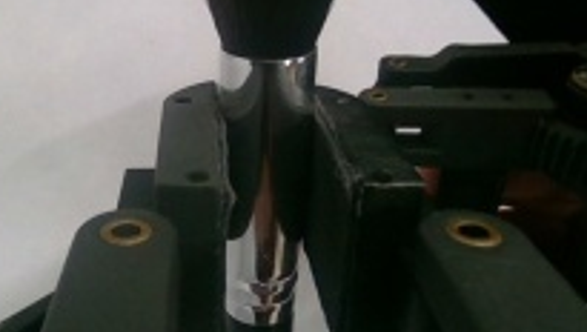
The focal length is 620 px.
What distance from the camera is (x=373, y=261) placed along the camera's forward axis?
3.25 inches

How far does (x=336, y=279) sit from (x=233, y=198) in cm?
2.0

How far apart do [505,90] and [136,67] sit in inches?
4.80

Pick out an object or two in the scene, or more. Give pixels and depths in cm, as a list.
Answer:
- brush (264, 58): 8.7 cm

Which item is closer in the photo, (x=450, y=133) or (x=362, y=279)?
(x=362, y=279)

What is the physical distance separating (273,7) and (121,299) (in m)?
0.044

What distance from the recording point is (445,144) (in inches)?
6.96

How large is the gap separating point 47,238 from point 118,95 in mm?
62

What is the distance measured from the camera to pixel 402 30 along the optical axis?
0.374 metres

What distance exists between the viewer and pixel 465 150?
0.583ft

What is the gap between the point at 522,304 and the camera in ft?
0.218

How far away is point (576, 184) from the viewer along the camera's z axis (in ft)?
0.570

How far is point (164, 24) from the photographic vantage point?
0.791 ft

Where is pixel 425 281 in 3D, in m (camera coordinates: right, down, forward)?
(0.015, 0.013, 0.076)

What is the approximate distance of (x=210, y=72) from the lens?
24.6 cm

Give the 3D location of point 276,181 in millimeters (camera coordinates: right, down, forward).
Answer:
(-3, 2, 94)

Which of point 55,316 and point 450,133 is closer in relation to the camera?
point 55,316

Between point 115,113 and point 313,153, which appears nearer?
point 313,153
